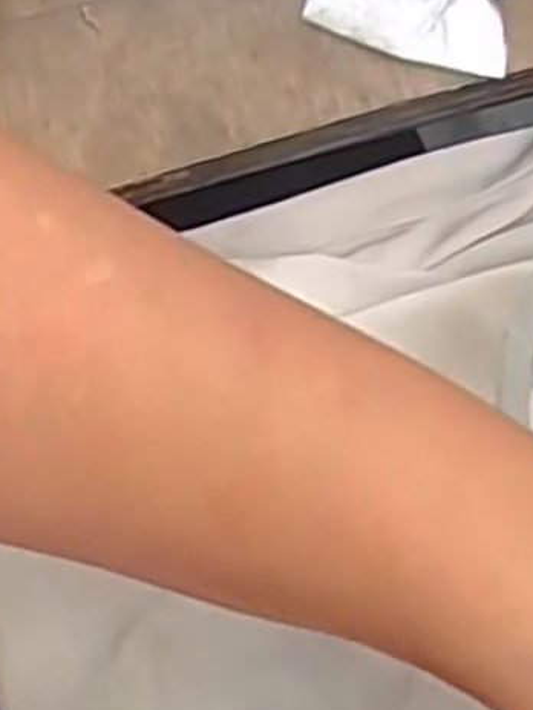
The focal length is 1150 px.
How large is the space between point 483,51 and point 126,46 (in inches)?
3.72

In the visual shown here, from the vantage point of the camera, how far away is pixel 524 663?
15.1cm

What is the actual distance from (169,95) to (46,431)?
6.16 inches

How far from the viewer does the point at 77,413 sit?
160mm

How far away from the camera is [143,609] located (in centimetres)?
28.1

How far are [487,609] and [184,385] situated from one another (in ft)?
0.159

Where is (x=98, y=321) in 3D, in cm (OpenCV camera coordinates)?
(-2.4, -0.5, 16.2)

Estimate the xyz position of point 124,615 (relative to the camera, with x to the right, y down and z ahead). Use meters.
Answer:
(-0.034, 0.062, 0.281)

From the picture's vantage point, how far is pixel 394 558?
15.3 centimetres

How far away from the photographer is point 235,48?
30.2 cm

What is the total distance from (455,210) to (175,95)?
0.087 meters

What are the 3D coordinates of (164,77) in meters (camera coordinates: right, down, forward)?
(-0.027, -0.073, 0.298)

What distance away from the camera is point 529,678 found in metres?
0.151

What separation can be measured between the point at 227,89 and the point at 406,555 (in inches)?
6.94

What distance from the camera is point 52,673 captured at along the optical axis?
0.278 metres

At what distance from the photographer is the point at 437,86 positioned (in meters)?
0.302

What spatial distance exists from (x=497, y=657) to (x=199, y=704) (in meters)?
0.140

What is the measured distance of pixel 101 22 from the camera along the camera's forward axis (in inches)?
11.87
